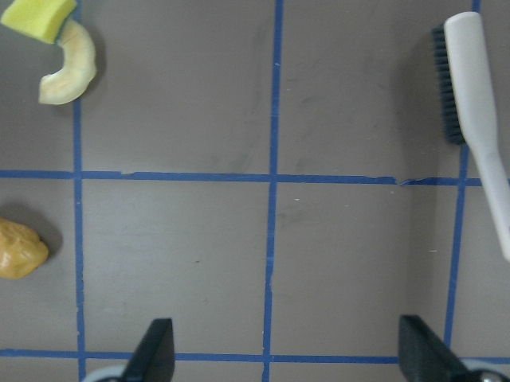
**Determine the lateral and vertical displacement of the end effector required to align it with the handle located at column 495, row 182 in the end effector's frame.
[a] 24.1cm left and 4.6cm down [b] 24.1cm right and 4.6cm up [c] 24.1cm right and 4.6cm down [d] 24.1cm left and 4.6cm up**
b

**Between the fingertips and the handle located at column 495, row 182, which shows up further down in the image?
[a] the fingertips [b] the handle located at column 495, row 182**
a

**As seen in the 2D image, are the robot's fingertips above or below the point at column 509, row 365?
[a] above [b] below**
a

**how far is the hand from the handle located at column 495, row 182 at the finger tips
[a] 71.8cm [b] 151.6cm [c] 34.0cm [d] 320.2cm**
c

